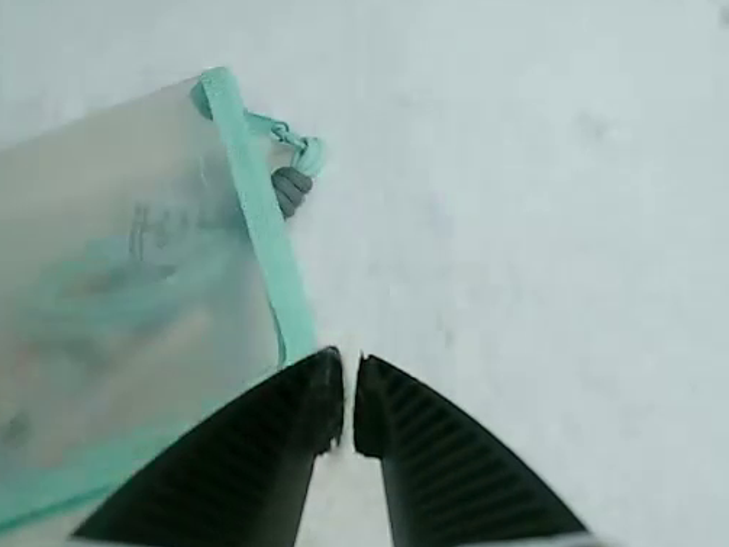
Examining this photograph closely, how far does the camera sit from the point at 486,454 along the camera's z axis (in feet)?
0.33

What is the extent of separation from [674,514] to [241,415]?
212 millimetres

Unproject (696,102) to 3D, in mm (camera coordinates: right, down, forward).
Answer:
(152, -78, 296)

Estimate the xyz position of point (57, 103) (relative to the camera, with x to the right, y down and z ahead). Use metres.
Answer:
(-0.135, -0.075, 0.290)

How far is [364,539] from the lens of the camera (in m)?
0.26

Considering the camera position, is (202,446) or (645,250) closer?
(202,446)

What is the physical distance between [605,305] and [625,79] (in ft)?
0.35

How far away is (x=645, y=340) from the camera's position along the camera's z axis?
269 millimetres

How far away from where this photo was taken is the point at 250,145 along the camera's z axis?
0.28 metres

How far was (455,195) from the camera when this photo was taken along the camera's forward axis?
0.939ft

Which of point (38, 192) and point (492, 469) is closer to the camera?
point (492, 469)

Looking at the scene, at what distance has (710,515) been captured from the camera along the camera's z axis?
0.25 metres

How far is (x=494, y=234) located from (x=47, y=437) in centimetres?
19.9

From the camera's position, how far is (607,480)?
0.26 meters

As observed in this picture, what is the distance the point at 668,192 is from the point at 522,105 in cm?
7.5

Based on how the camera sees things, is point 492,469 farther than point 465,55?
No

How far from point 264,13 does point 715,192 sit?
21.8cm

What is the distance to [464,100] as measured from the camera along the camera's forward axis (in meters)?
0.30

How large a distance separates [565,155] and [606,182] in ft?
0.07

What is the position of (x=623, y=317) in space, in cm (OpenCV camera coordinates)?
(10.8, 1.8, 27.1)

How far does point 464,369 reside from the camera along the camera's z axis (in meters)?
0.27
